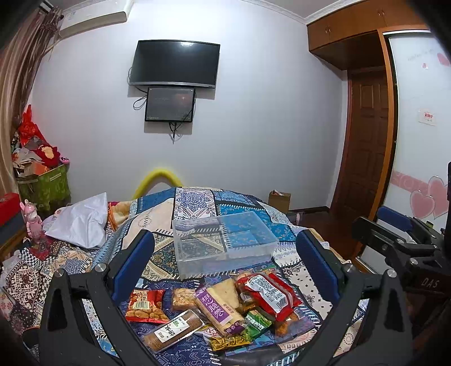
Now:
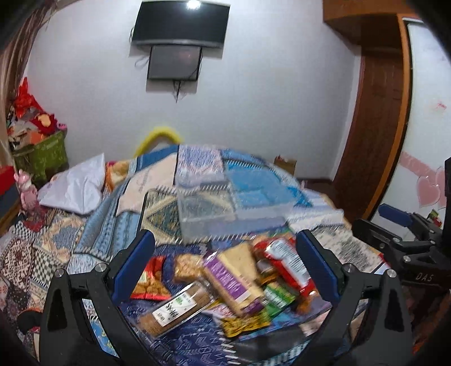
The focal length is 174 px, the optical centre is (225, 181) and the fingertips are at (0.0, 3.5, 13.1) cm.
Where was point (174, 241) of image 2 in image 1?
[172, 277]
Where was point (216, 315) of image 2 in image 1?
[205, 335]
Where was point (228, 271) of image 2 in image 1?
[215, 300]
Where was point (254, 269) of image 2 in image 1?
[237, 299]
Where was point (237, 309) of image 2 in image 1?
[221, 330]
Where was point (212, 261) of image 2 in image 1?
[202, 293]
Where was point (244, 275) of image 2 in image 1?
[227, 304]
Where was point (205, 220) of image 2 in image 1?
[199, 259]
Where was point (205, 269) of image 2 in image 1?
[197, 299]
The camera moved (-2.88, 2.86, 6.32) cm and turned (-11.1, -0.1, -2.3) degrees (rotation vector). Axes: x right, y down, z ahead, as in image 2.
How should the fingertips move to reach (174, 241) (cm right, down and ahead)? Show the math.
Same point in image 1: (172, 277)
Lens distortion: too large to triangulate
Depth by eye ≈ 33.7 cm
Right of the camera ≈ -10.7 cm
Down from the camera ≈ 12.5 cm
From the fingertips = (right, down, depth) − fingertips = (-10.7, 12.5, 33.7) − (0.0, 3.5, 13.1) = (-10.7, 9.0, 20.6) cm
Is that point where the fingertips would close? no
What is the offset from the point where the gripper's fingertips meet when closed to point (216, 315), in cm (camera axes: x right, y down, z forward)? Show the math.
Same point in image 1: (205, 335)
Lens distortion: too large to triangulate
Depth by eye ≈ 17.8 cm
Right of the camera ≈ -1.3 cm
Down from the camera ≈ 17.6 cm
From the fingertips = (right, down, depth) − fingertips = (-1.3, 17.6, 17.8) − (0.0, 3.5, 13.1) = (-1.3, 14.1, 4.7) cm
Is that point where the fingertips would close? no
